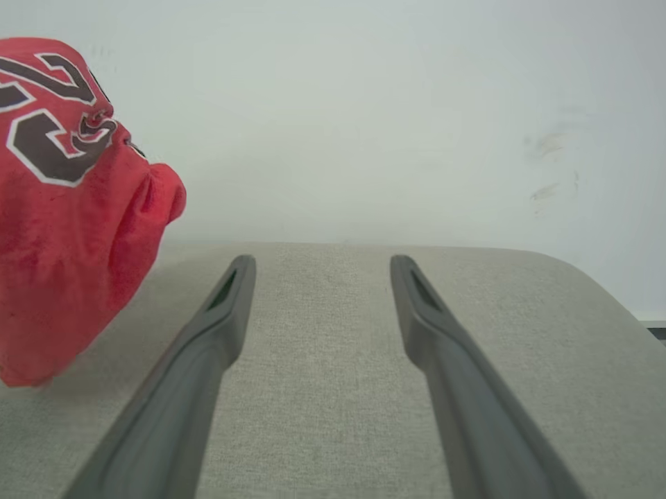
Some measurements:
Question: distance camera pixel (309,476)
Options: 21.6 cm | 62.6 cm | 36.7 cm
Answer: 21.6 cm

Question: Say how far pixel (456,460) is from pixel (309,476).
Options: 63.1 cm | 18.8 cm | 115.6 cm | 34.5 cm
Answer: 18.8 cm

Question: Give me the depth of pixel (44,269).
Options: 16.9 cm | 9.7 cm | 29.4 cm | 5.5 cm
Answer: 16.9 cm

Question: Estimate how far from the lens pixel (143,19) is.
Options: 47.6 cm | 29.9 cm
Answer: 47.6 cm

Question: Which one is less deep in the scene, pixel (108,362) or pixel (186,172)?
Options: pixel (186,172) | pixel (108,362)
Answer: pixel (108,362)

